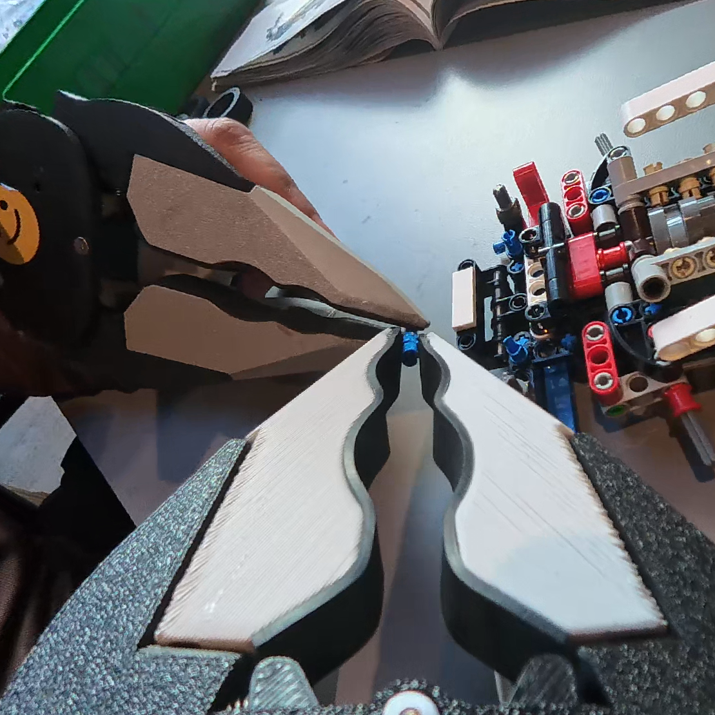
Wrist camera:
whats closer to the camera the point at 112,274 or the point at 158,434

the point at 112,274

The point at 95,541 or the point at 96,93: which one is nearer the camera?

the point at 95,541

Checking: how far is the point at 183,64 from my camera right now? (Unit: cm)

53.0 cm

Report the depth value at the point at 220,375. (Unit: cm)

17.7 cm

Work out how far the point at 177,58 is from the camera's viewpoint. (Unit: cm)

52.6 cm

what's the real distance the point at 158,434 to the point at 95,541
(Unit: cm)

13.5 cm

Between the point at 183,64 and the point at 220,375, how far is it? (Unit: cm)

46.4 cm

